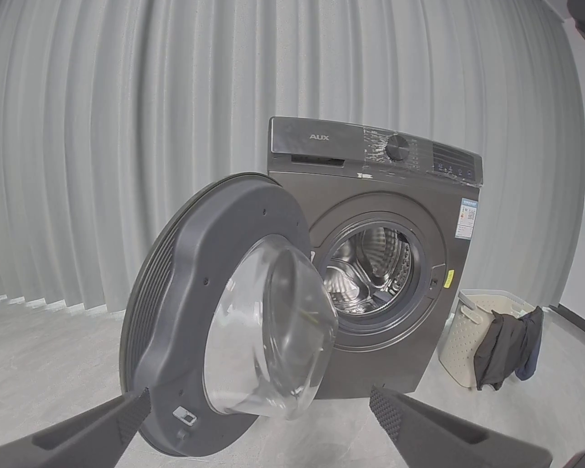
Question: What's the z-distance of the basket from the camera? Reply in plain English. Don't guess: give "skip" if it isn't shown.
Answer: 80.8 cm, roughly.

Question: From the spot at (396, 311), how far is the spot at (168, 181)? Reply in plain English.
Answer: Looks like 102.1 cm.

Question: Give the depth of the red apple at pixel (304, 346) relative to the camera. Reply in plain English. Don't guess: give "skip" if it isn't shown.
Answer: skip

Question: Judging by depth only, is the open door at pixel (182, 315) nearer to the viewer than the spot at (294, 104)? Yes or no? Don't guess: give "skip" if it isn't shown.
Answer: Yes

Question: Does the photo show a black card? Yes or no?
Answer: No

